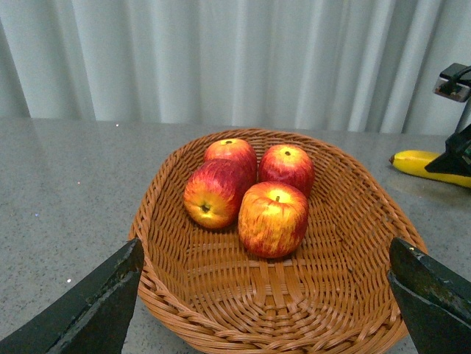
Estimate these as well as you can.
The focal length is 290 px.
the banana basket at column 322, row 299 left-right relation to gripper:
right
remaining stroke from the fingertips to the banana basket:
9 centimetres
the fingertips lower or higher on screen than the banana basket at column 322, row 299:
higher
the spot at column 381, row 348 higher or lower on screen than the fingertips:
lower
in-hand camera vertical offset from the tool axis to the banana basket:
14 centimetres down
